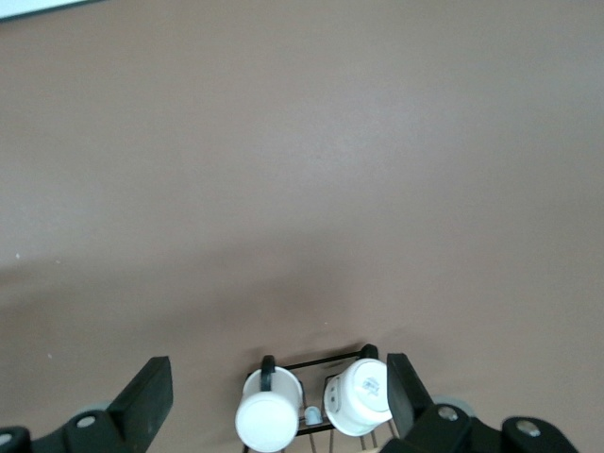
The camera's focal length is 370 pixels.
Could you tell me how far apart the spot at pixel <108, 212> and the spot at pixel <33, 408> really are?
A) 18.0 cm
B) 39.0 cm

B)

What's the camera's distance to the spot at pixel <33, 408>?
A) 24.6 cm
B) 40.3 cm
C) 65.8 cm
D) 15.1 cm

C)

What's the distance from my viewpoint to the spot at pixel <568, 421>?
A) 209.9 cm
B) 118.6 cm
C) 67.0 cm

C)

